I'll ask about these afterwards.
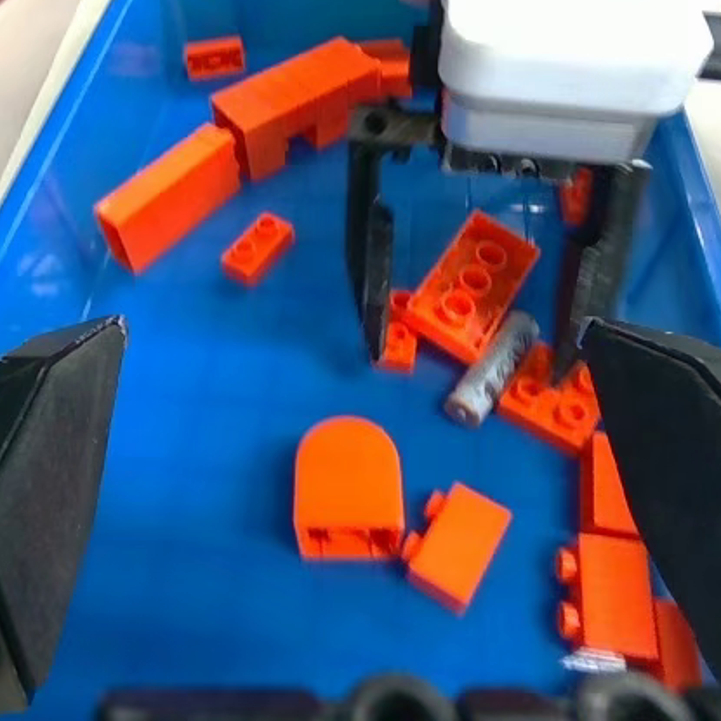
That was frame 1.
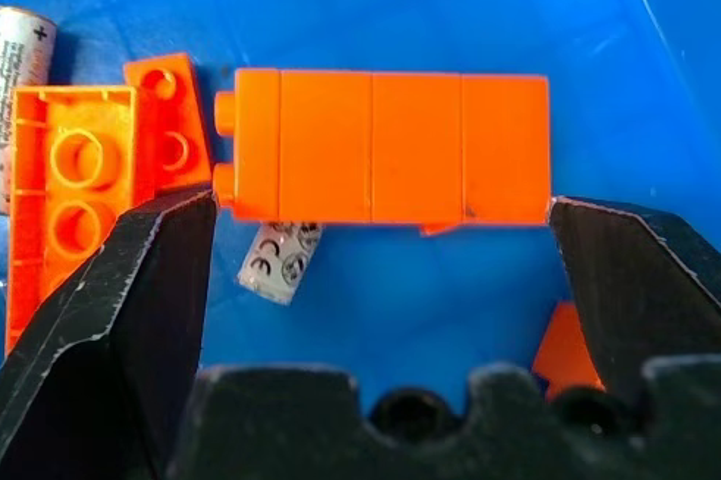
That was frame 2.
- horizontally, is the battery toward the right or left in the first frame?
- right
